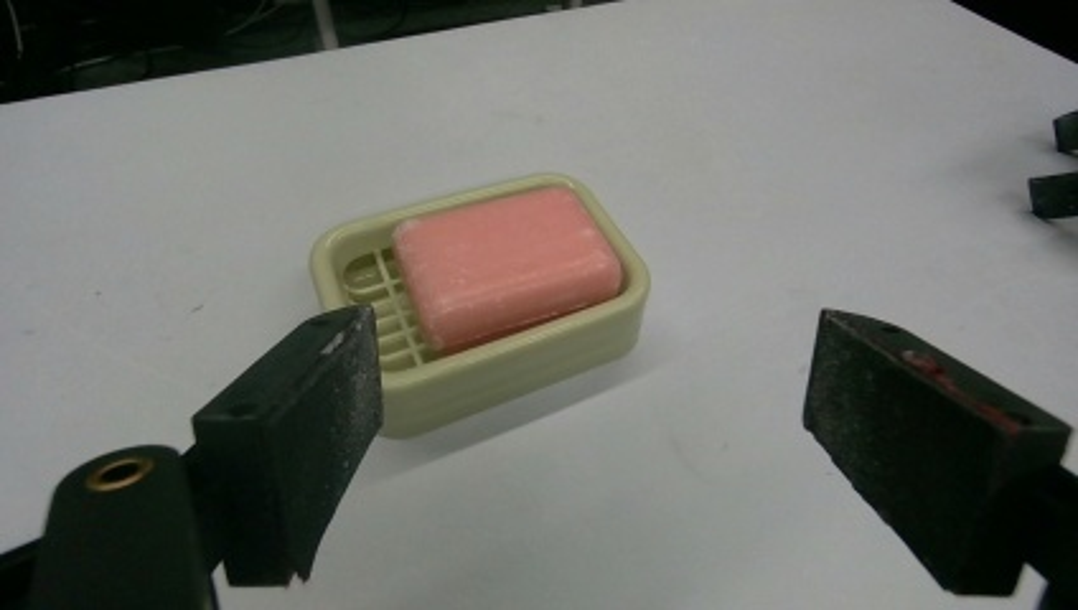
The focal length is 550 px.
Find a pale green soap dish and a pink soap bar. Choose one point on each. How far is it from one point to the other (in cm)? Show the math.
Pale green soap dish: at (438, 387), depth ≈ 18.9 cm
Pink soap bar: at (507, 260), depth ≈ 20.2 cm
Gap across the image ≈ 5.0 cm
Depth gap = 20.2 - 18.9 = 1.3 cm
Total distance = √(gap across the image² + depth gap²) = √(5.0² + 1.3²) = 5.2 cm
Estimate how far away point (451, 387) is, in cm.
19.3
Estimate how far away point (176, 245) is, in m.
0.254
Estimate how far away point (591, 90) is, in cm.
35.5
